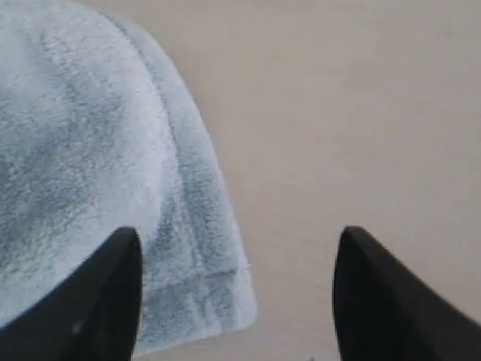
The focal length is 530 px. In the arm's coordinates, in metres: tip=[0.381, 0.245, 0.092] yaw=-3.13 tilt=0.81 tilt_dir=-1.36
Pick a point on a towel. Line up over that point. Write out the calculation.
Towel: at (31, 135)
Going straight down, the gripper lands at: (284, 311)
Offset right in the picture: about -0.109 m
Offset up in the picture: about 0.074 m
Picture right, in the arm's axes = (cos(yaw), sin(yaw)) = (cos(-3.13), sin(-3.13)) = (-1.000, -0.012)
Picture up, in the arm's axes = (-sin(yaw), cos(yaw)) = (0.012, -1.000)
Move = offset right * picture right + offset up * picture up = -0.109 * (-1.000, -0.012) + 0.074 * (0.012, -1.000) = (0.110, -0.073) m
Goal = tip + move = (0.381, 0.245) + (0.110, -0.073) = (0.491, 0.172) m
Length of the move = sqrt(0.110^2 + (-0.073)^2) = 0.132 m
Lined up already (within 0.02 m)? 0.132 >= 0.02, so no
